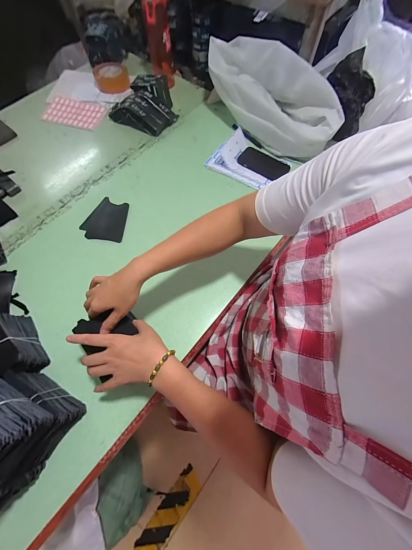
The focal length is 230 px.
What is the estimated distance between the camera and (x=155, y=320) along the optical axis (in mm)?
505

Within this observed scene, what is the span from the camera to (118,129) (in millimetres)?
780

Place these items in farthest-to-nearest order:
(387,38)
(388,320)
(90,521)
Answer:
(90,521), (387,38), (388,320)

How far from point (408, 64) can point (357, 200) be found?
68.5 centimetres

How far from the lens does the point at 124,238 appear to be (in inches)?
23.61

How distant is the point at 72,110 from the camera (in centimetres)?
80.1

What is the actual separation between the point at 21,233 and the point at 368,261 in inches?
29.57

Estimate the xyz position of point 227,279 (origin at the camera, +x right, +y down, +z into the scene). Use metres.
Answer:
(0.050, 0.011, 0.537)

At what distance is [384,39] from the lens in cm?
61.8

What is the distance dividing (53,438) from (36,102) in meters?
1.04

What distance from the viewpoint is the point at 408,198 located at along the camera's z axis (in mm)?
197

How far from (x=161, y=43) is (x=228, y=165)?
1.640 feet

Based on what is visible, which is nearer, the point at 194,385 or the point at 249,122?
the point at 194,385

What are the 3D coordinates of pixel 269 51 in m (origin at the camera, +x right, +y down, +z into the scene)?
(0.171, -0.600, 0.622)

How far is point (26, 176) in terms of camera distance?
676mm

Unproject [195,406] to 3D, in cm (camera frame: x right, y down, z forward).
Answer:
(-1.4, 18.2, 32.1)

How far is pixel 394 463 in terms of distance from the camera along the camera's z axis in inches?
6.33

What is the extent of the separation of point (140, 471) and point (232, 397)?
31.43 inches

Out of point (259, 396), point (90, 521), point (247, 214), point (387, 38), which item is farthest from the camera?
point (90, 521)

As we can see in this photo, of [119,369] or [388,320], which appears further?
[119,369]

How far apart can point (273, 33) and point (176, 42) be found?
1.477 ft

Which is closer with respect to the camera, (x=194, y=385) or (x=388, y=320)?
(x=388, y=320)

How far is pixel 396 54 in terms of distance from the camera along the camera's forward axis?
2.037ft
